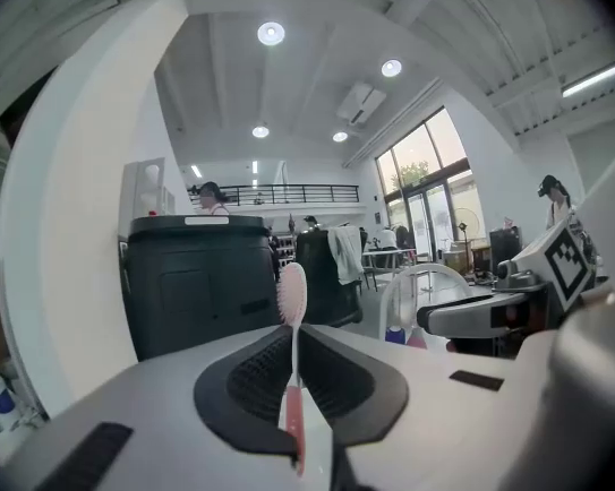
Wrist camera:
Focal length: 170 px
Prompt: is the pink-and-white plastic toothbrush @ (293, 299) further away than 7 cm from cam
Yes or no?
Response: Yes.

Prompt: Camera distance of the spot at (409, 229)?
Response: It's about 525.6 cm away.

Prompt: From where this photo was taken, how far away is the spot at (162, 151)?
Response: Looks like 178.4 cm.

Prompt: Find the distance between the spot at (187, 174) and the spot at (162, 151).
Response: Estimated: 421.9 cm.

